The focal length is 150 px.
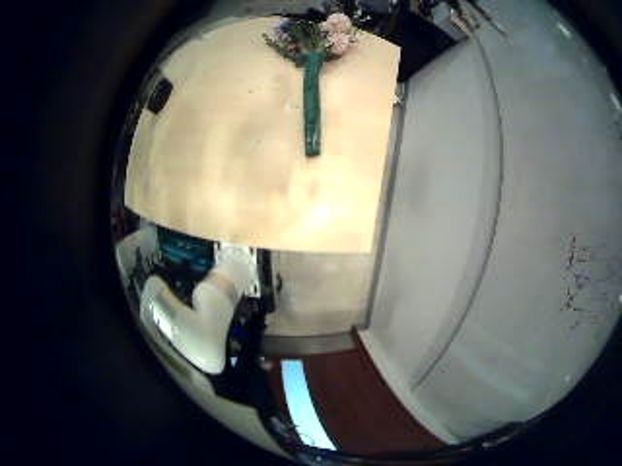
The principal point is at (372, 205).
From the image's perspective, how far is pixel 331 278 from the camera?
1124mm

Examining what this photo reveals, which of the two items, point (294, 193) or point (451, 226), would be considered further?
point (451, 226)

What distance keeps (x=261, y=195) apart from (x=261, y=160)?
80 mm

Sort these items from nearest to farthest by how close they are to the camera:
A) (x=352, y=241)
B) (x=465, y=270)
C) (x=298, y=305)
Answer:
1. (x=352, y=241)
2. (x=465, y=270)
3. (x=298, y=305)

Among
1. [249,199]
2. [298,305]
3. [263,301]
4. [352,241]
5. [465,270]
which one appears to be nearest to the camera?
[249,199]

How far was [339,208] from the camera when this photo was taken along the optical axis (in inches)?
14.40

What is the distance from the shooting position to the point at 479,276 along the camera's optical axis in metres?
0.498

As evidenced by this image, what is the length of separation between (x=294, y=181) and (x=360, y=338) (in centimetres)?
155.5

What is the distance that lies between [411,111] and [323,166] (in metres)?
1.113

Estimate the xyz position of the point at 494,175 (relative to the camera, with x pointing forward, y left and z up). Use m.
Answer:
(0.498, -0.514, 0.126)

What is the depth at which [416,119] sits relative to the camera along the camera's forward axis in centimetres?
101.4

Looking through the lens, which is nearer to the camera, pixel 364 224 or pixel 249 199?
pixel 249 199

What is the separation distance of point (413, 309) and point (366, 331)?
833mm

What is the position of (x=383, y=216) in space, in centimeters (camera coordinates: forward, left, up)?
(124.9, -8.9, -9.6)

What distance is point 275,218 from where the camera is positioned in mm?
300

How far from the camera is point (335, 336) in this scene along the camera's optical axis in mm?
1160

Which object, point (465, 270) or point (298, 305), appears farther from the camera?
point (298, 305)

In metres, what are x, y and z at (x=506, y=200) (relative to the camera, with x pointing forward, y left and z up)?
(0.441, -0.518, 0.017)

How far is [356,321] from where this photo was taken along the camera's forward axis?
1.281 meters

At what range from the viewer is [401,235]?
40.39 inches

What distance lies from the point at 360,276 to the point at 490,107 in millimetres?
1511

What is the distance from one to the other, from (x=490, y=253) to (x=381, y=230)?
85.8 cm

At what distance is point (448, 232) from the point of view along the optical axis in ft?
2.277
